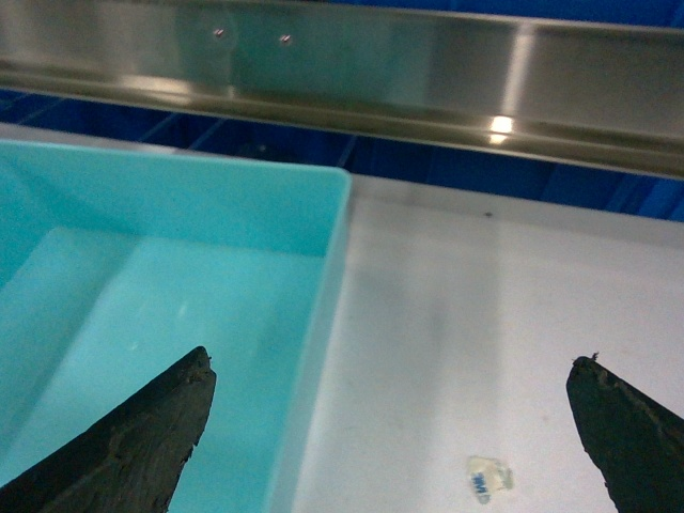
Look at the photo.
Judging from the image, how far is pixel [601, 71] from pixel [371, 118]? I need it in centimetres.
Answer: 17.0
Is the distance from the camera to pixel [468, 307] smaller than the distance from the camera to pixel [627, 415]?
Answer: No
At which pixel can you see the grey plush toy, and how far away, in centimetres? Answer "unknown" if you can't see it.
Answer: unknown
